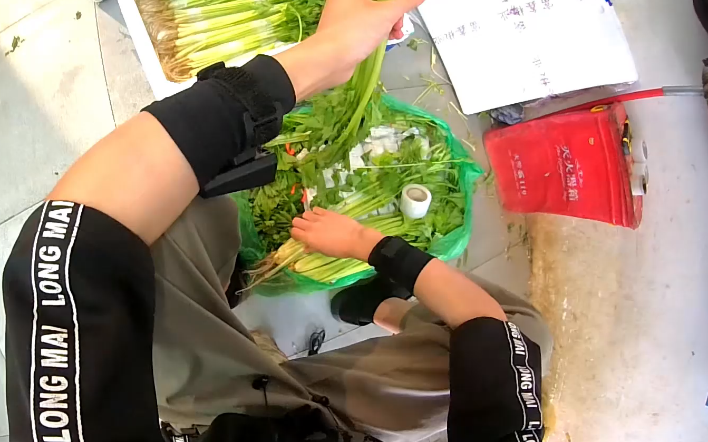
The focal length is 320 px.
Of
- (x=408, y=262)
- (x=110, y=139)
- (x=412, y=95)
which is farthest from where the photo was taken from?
(x=412, y=95)

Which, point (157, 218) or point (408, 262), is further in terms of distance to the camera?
point (408, 262)

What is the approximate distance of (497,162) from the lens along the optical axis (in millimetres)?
1041

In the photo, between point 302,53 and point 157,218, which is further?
point 302,53

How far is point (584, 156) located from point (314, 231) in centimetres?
75.8

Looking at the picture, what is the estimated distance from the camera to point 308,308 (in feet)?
2.65

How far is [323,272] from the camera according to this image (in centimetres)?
64.4

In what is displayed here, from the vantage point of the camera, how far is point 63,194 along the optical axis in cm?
12.0

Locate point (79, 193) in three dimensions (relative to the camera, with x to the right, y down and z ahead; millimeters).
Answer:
(-140, -19, 123)

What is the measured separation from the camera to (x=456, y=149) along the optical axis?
791 mm

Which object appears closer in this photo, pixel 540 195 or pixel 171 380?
pixel 171 380

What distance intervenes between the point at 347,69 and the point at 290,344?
0.73m

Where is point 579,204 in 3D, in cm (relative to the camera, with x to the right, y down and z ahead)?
(67.2, -6.6, 77.7)

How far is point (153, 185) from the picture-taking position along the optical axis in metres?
0.15

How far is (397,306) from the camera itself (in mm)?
665

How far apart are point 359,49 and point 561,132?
817 millimetres

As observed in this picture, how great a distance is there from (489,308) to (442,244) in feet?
1.20

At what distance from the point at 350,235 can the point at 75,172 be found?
43.9 centimetres

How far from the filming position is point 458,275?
41.6 cm

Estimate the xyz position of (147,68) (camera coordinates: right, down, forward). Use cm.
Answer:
(-35.9, -29.6, 45.3)

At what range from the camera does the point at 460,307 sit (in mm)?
381

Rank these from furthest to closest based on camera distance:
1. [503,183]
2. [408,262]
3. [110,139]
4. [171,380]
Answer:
[503,183] > [408,262] > [171,380] > [110,139]

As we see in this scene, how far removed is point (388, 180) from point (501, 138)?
21.62 inches
